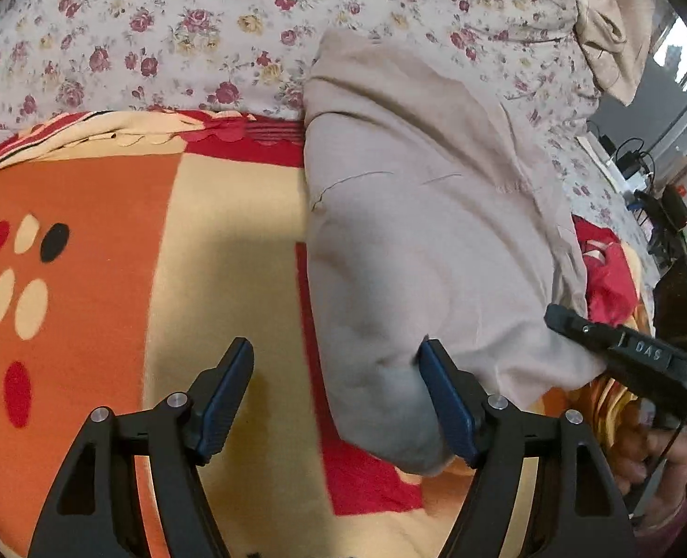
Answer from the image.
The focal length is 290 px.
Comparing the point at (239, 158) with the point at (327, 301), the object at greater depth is the point at (239, 158).
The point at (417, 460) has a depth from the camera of 8.3 cm.
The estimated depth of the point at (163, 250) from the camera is 14.6 cm.
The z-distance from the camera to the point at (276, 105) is 25.7 cm.
